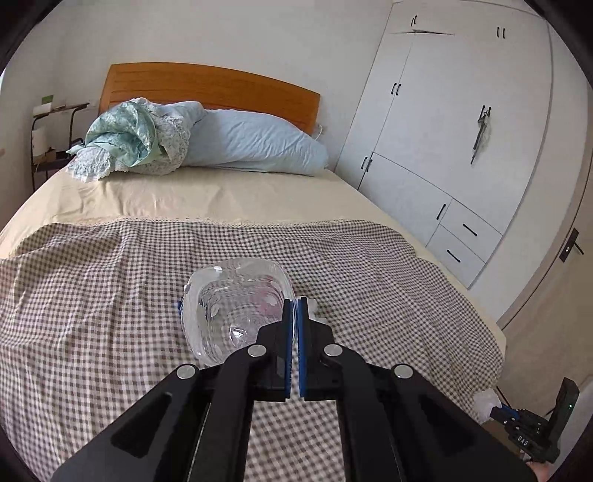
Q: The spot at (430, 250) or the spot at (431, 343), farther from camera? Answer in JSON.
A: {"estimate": "spot at (430, 250)"}
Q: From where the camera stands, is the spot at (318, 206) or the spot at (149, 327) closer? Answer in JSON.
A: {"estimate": "spot at (149, 327)"}
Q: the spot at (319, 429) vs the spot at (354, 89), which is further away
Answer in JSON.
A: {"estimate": "spot at (354, 89)"}
